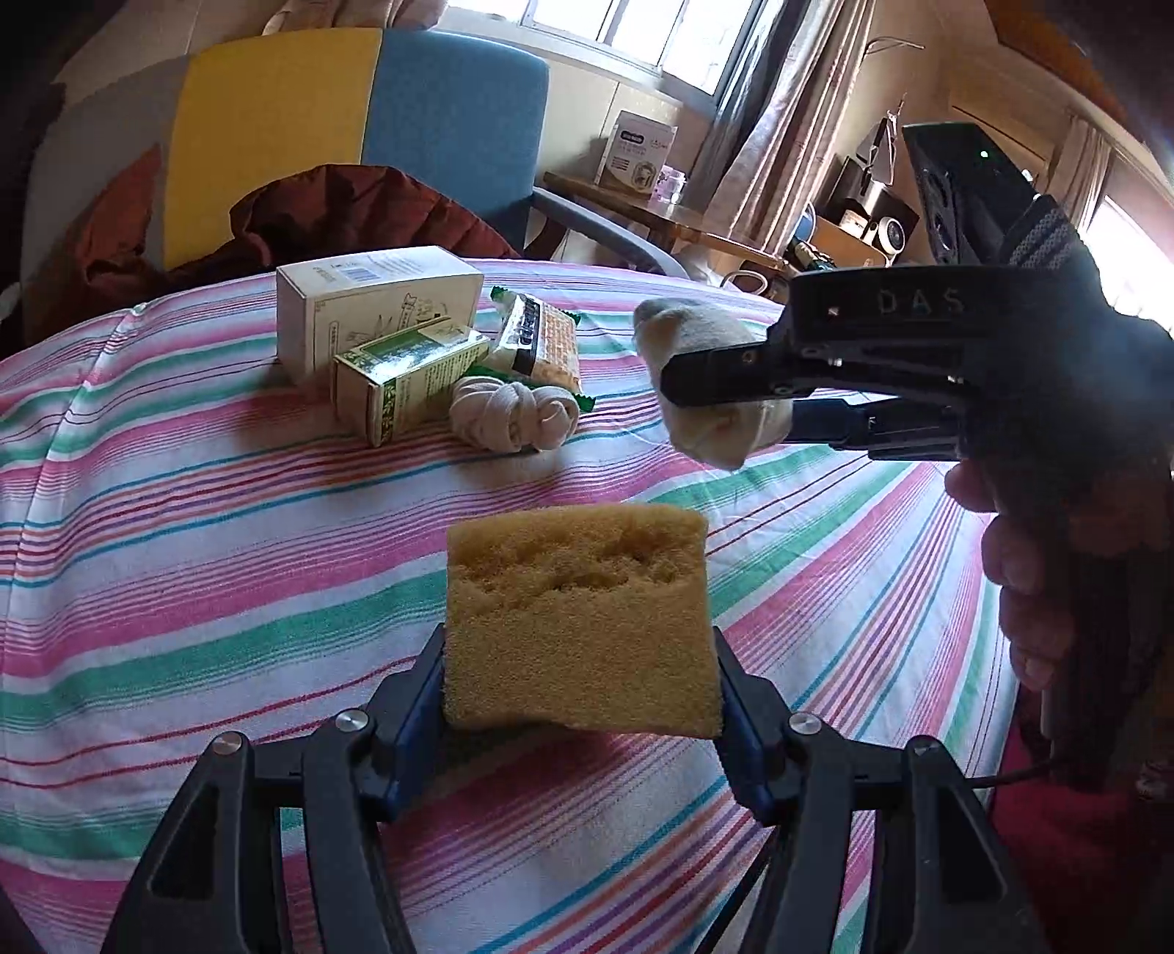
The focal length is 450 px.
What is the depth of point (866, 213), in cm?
156.9
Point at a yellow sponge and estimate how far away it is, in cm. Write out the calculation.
Location: (577, 610)
Edge pixels: (448, 615), (710, 621)
Span in pixels = √((710 − 448)² + (621 − 615)²) = 262 px
Physical span ≈ 6.0 cm
Depth = focal length × physical span ÷ span in pixels = 450 × 6.0 ÷ 262 = 10.3 cm
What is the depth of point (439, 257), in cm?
20.4
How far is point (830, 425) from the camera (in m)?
0.158
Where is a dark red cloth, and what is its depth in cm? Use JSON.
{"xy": [328, 210], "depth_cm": 35.9}
